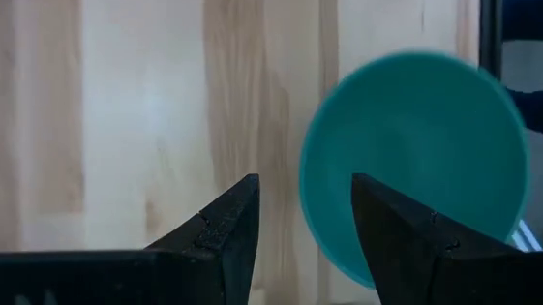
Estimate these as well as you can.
Query: distance left right from fingers to the plain blue bowl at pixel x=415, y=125? Reply in plain English.
Result: Should be 4.0 inches to the right.
Query: If the gripper moves 2.5 inches in the direction it points, is it still short of the plain blue bowl, or not?
Result: Yes.
